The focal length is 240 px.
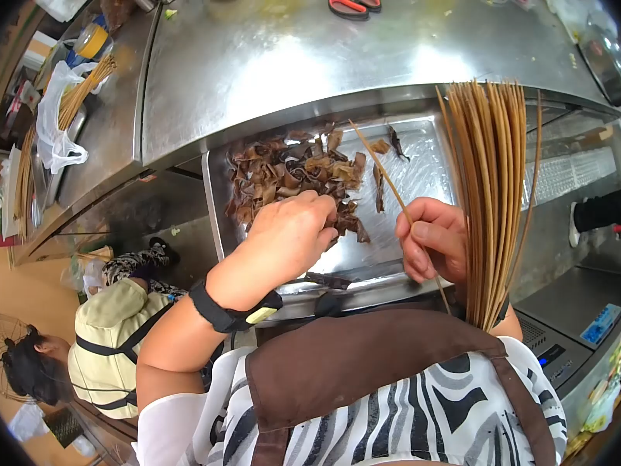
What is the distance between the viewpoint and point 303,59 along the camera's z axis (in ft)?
0.797

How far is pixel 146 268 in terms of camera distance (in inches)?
34.33

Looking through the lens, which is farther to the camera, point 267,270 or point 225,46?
point 225,46

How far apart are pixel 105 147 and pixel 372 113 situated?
45.4cm

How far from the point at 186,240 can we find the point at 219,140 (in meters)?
0.953

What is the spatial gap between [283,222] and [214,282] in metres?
0.091

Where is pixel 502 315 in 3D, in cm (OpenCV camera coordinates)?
(23.5, 10.4, 21.1)

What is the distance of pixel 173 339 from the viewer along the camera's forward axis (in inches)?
8.15

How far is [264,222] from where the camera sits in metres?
0.240

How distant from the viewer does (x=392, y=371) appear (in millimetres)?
149

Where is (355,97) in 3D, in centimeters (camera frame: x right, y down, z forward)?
(6.7, -20.2, 31.2)

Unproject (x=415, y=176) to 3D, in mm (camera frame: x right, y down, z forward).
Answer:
(156, -83, 324)

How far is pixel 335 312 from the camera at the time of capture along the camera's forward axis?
0.266 metres

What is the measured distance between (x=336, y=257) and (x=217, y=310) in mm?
443

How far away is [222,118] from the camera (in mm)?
263

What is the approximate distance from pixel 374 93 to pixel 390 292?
30.1cm

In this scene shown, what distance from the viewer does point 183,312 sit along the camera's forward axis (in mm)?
214

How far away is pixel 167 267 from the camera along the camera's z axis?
3.328 feet

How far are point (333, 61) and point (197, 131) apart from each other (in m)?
0.195
